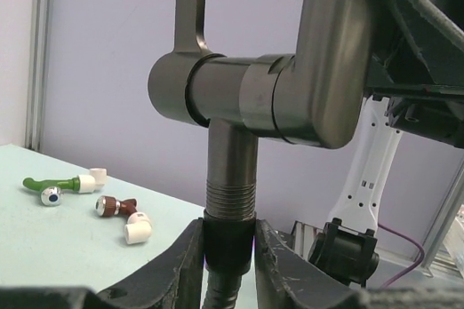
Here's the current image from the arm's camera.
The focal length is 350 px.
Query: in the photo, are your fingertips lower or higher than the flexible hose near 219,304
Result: higher
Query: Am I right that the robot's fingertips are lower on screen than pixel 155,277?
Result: no
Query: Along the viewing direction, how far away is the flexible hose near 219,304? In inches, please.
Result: ~5.5 inches
